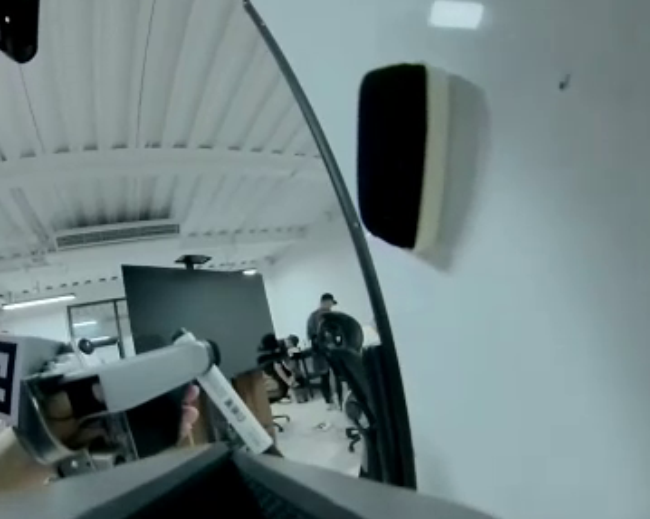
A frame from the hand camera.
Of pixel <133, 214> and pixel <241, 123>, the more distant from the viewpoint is pixel <133, 214>.
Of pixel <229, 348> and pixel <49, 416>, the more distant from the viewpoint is pixel <229, 348>.
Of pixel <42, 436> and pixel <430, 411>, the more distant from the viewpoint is pixel <430, 411>.
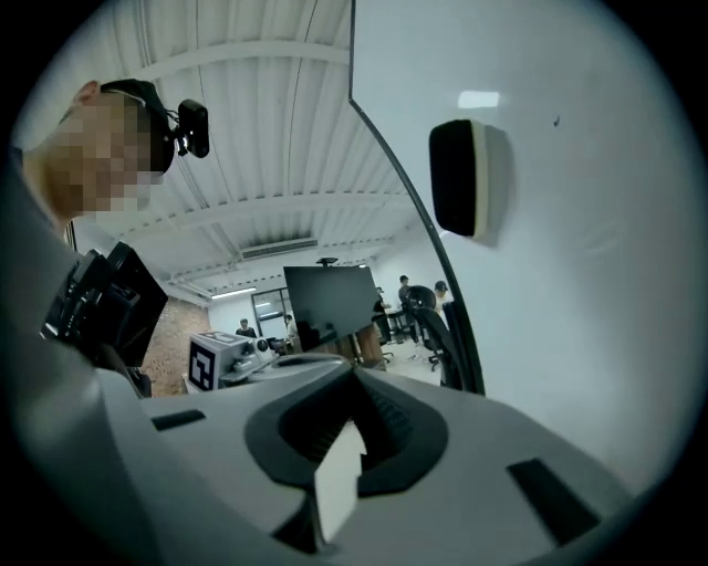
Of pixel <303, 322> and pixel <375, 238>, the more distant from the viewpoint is pixel <375, 238>.
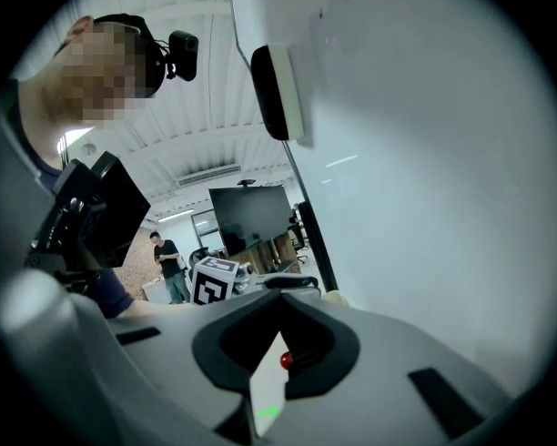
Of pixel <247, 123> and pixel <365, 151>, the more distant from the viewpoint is pixel <247, 123>.
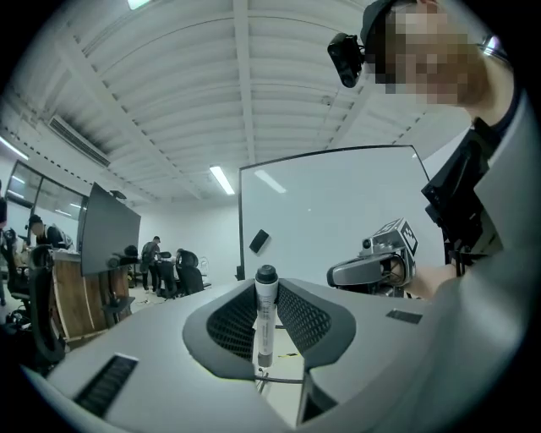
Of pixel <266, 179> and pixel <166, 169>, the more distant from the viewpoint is pixel <166, 169>.
